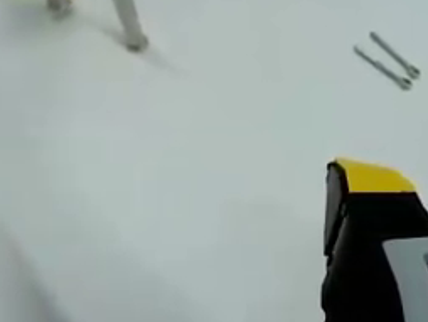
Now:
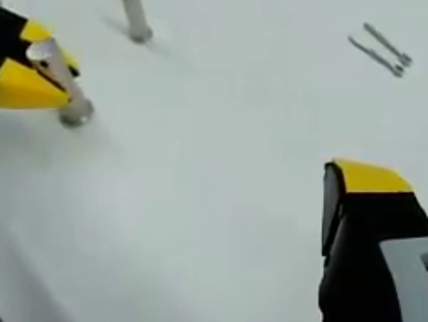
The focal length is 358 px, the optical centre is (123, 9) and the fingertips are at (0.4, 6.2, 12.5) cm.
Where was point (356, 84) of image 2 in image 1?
[360, 95]
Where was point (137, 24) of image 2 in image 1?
[132, 32]
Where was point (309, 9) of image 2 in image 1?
[312, 16]
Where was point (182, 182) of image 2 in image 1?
[178, 197]
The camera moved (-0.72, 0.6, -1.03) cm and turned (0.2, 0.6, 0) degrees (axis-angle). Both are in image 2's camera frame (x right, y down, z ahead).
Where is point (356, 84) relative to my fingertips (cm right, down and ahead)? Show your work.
Match in image 1: (360, 95)
Lens distortion: too large to triangulate
Depth ≈ 19.7 cm
Right of the camera ≈ 15.4 cm
Down from the camera ≈ 5.0 cm
From the fingertips = (right, down, depth) - fingertips = (15.4, 5.0, 19.7) - (0.4, 6.2, 12.5) = (15.0, -1.2, 7.2) cm
Between the fingers? no
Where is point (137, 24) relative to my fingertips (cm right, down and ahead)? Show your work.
Match in image 1: (132, 32)
Lens distortion: small
With the camera's turn undone = (132, 32) rotated by (-0.2, -0.6, 0) degrees = (128, 33)
Disparity in x = 128 - 137 = -9 px, too small to triangulate
Depth ≈ 28.7 cm
Right of the camera = (x - centre x) × depth / focal length = (137 - 123) × 28.7 / 358 = 1.1 cm
Down from the camera = (y - centre y) × depth / focal length = (24 - 9) × 28.7 / 358 = 1.2 cm
From the fingertips = (right, down, depth) - fingertips = (1.1, 1.2, 28.7) - (0.4, 6.2, 12.5) = (0.7, -5.0, 16.2) cm
Between the fingers? no
